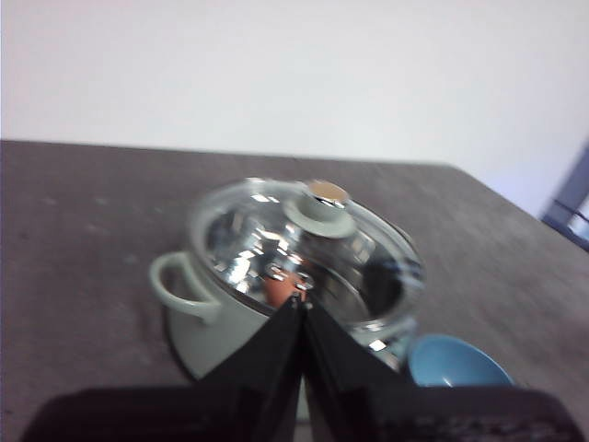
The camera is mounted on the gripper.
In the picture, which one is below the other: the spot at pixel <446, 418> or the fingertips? the spot at pixel <446, 418>
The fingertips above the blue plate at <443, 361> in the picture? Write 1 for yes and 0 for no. 1
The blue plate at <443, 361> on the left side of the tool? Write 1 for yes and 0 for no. 0
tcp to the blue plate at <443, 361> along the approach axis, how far 266 mm
